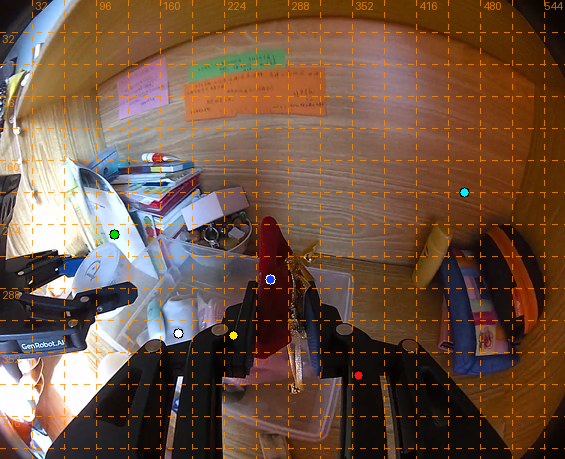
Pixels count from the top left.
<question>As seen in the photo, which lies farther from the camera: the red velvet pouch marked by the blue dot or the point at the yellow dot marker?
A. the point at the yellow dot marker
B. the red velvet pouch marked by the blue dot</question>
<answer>B</answer>
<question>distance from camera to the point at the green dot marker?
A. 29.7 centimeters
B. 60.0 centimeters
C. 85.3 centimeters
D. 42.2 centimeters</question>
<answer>A</answer>
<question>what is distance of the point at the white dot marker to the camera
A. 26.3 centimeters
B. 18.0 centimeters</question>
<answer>B</answer>
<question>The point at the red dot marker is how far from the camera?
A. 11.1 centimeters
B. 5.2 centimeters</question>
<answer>B</answer>
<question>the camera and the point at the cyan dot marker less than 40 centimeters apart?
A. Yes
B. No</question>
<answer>A</answer>
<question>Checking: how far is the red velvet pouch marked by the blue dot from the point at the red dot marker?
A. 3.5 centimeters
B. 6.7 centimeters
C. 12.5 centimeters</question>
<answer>B</answer>
